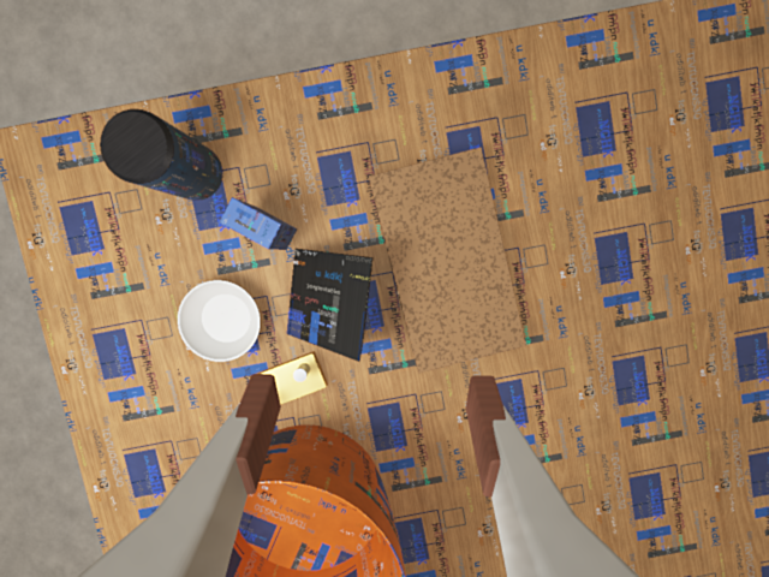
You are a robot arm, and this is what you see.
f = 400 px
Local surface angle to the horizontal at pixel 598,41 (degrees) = 0
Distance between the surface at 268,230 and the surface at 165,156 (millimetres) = 109
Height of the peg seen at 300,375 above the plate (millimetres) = 27
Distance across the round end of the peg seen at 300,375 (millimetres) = 15
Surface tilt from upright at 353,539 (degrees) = 90
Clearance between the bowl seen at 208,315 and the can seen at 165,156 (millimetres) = 97
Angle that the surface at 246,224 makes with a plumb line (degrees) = 90
